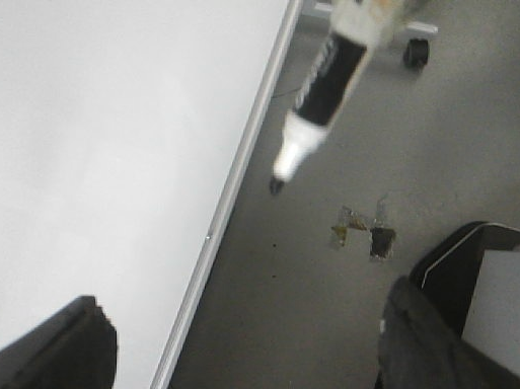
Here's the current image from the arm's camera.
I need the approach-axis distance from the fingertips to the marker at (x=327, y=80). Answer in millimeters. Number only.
64
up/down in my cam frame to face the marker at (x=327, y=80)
up
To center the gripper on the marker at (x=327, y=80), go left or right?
right
